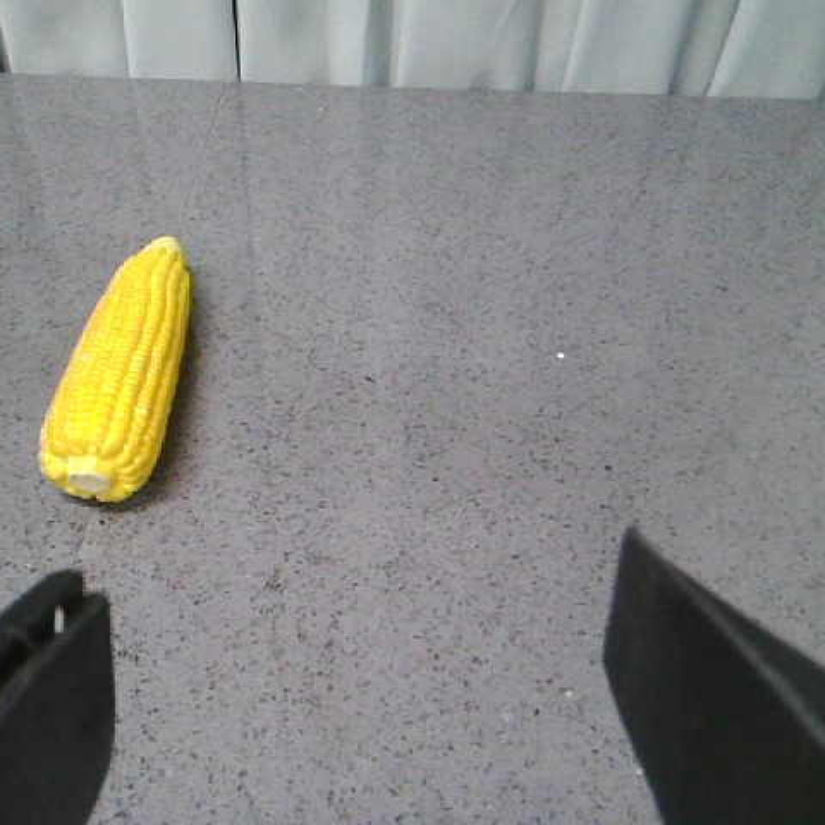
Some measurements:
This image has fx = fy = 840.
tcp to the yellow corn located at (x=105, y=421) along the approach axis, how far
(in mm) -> 231 millimetres.
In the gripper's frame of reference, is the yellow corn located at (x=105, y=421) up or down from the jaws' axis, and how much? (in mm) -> Down: 66 millimetres.
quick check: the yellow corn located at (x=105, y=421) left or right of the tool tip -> Left.
